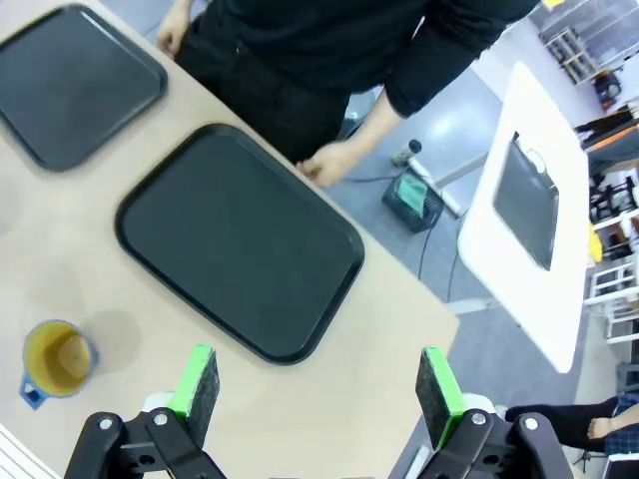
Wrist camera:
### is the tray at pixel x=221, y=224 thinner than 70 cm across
Yes

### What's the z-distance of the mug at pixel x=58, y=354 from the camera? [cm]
35.4 cm

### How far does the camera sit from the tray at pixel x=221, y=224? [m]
0.510 m

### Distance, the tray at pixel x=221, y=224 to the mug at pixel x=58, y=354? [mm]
296 mm

